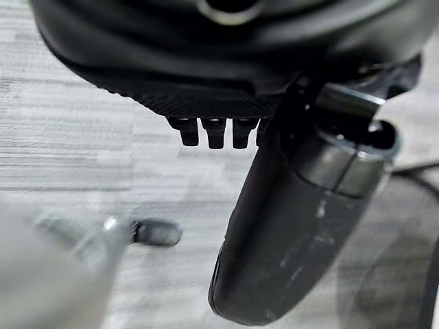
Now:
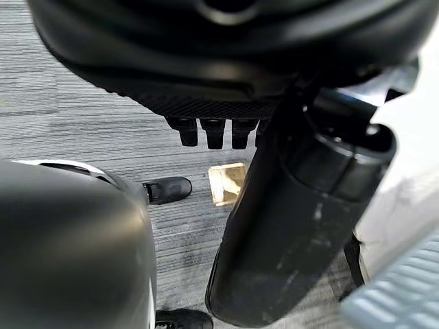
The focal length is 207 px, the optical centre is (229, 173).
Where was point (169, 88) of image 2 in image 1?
on the gripper
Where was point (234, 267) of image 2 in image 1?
on the gripper
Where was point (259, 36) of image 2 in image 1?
on the gripper
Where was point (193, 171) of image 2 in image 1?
hidden
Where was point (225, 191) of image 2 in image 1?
hidden
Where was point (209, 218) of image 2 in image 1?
hidden
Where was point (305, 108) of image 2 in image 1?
on the gripper
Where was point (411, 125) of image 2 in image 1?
out of view
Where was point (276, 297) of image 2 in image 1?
on the gripper
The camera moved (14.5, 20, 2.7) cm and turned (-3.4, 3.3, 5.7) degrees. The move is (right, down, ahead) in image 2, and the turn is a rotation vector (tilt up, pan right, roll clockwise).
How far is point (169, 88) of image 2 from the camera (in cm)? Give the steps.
Match in image 1: it moves with the camera, so can't triangulate
Depth by eye ≈ 5.8 cm
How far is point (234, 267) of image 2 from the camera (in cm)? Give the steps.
Match in image 1: it moves with the camera, so can't triangulate
Depth by eye ≈ 6.0 cm
